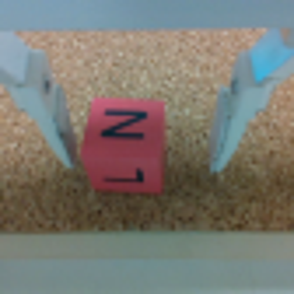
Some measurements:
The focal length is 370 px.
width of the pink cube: 32 millimeters
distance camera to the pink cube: 154 millimeters
